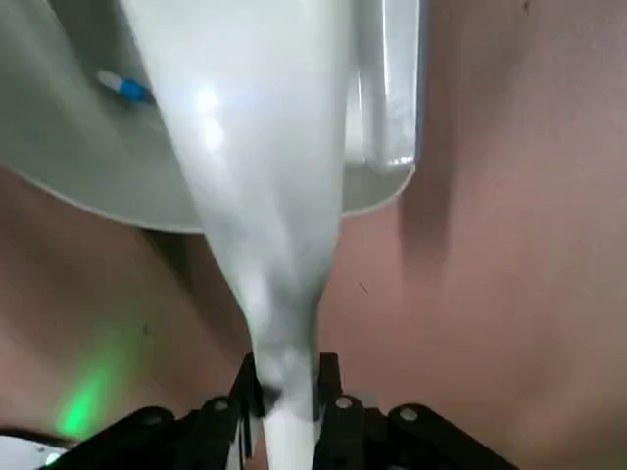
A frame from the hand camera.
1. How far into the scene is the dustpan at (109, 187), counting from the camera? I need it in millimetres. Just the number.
175
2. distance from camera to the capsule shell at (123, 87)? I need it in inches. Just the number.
6.9
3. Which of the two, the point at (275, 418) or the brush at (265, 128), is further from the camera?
point at (275, 418)
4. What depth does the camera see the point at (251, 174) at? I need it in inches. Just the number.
4.0
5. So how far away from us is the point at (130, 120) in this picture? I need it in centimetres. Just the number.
17.8
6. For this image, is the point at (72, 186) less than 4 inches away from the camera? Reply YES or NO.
NO
